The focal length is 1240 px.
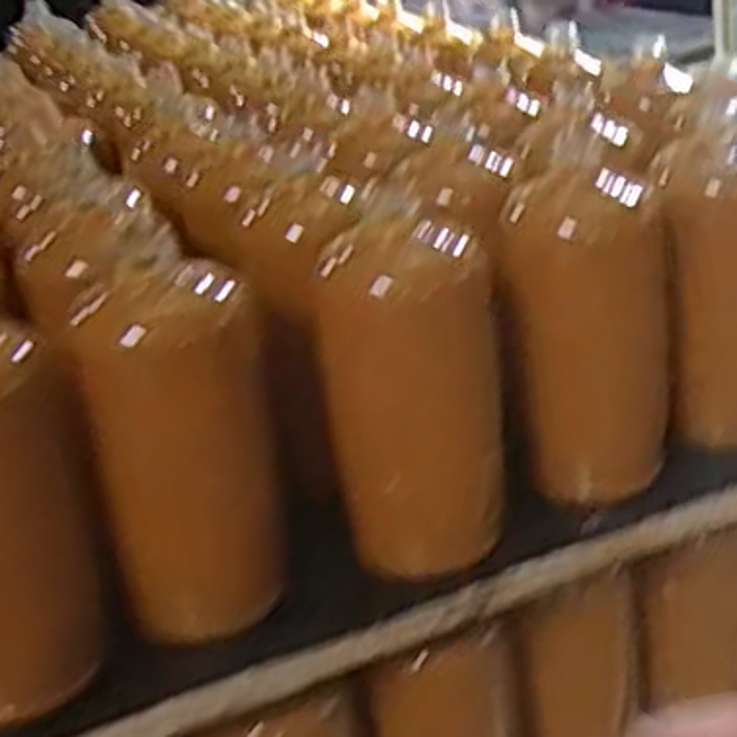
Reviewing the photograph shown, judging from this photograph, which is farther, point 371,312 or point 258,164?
point 258,164

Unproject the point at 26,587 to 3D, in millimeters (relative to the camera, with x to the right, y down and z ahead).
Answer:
(-146, 94, 558)

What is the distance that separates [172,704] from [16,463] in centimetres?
12.4

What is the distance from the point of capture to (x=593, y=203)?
0.610 metres

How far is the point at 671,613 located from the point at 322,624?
23.9 centimetres

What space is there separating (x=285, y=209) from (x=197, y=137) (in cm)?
17.3

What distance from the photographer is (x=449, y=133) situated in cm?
68.5

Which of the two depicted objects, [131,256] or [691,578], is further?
[691,578]

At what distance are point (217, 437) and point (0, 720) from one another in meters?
0.149

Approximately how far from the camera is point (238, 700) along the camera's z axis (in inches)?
22.46

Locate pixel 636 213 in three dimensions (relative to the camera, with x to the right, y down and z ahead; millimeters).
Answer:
(135, -78, 617)

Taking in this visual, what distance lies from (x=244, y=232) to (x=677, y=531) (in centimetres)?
27.7

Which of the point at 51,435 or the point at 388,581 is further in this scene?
the point at 388,581

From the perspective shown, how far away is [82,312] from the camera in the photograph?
21.54 inches

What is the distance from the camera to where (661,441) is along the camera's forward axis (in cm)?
66.8

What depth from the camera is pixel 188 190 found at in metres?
0.747

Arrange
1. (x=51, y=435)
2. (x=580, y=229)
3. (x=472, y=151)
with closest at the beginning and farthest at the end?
(x=51, y=435), (x=580, y=229), (x=472, y=151)

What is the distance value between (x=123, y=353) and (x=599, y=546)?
0.256 meters

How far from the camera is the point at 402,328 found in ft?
1.864

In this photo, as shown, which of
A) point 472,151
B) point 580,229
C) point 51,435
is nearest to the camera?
point 51,435

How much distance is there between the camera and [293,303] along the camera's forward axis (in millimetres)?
586

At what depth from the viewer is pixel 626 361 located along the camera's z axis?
645mm

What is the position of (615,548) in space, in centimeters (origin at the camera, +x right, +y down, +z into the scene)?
(12.7, 9.3, 63.5)
